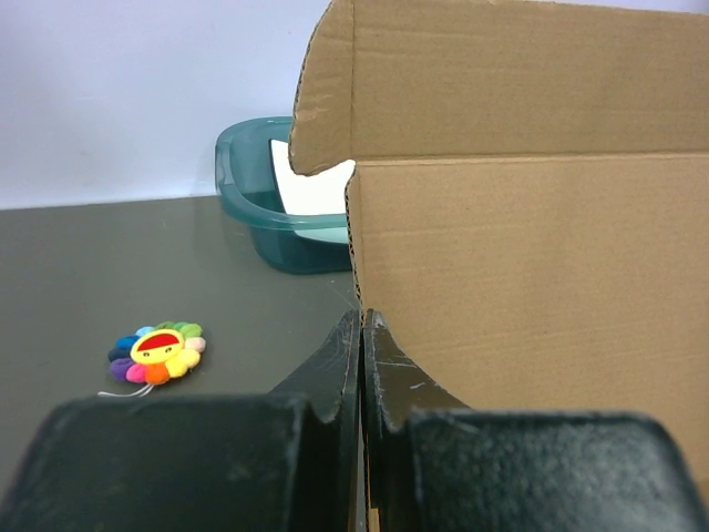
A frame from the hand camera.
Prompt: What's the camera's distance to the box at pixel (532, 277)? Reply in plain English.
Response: In camera coordinates, the box at pixel (532, 277) has a depth of 20.0 centimetres.

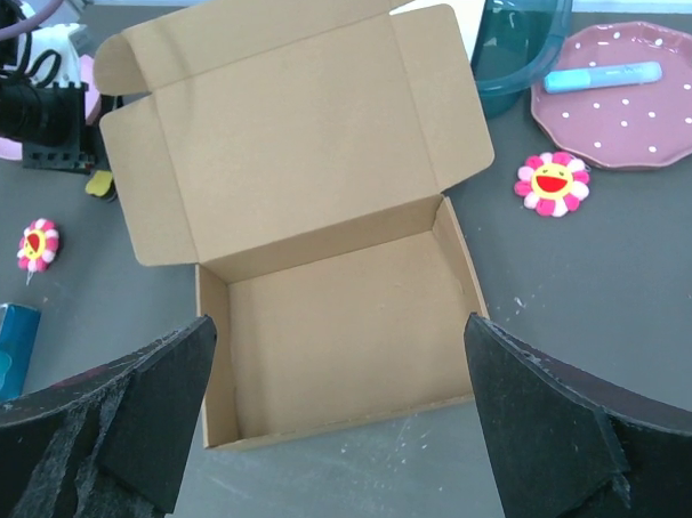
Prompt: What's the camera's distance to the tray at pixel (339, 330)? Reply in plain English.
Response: In camera coordinates, the tray at pixel (339, 330) has a depth of 45.9 centimetres.

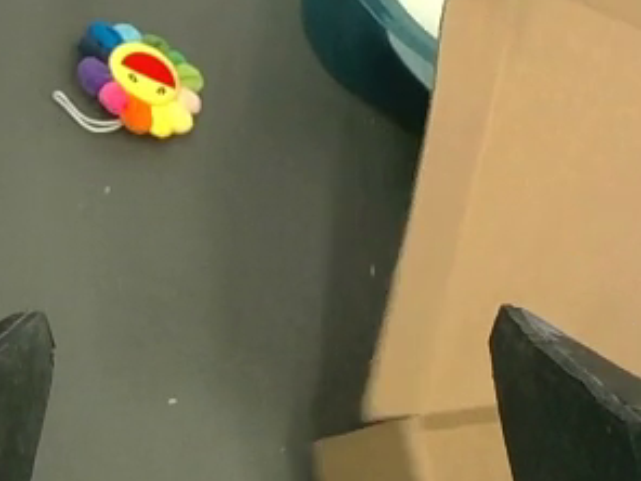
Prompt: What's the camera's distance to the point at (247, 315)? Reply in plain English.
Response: In camera coordinates, the point at (247, 315) has a depth of 43.3 centimetres.

